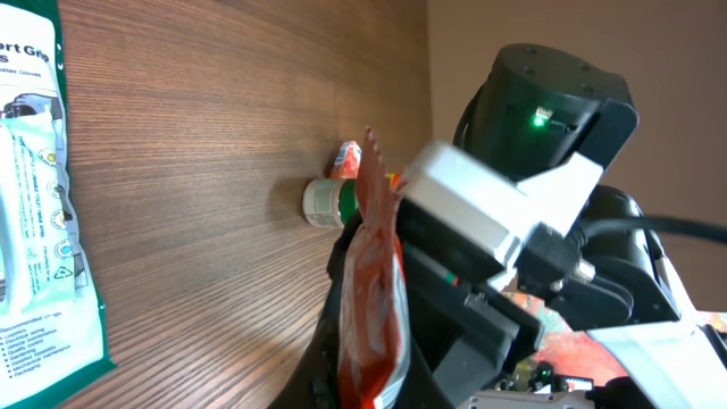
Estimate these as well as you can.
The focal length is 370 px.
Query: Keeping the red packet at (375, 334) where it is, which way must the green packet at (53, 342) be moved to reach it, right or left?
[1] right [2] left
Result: [1]
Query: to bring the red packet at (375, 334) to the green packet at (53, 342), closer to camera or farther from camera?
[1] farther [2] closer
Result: [1]
